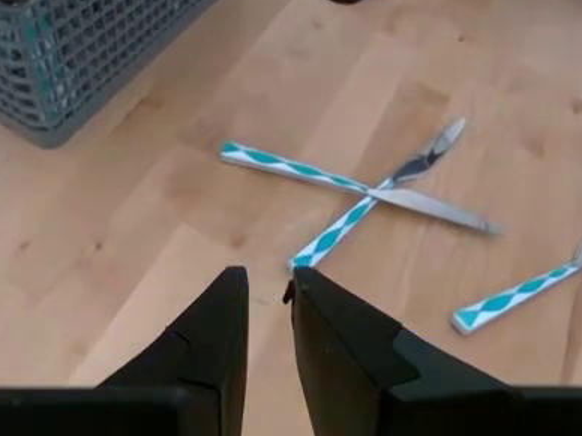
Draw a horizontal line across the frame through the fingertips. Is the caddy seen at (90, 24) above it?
yes
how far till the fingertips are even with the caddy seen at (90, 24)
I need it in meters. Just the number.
0.268
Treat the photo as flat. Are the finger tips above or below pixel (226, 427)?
above
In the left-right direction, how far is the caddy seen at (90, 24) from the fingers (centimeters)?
left 10.8
